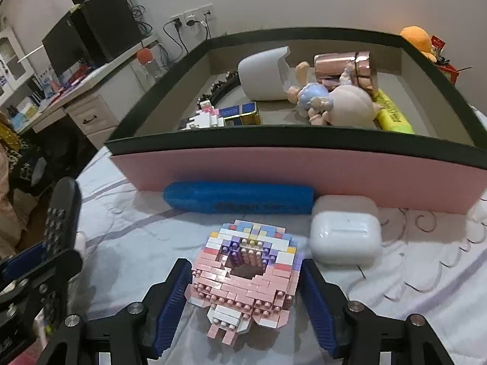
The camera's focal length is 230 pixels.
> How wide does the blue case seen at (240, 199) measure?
About 2.1 cm
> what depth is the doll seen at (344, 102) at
About 14.1 cm
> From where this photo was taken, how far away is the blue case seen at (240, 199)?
About 14.1 cm
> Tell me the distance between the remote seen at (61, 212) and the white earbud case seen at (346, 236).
About 18.0 cm
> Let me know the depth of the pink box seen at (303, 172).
About 12.5 cm
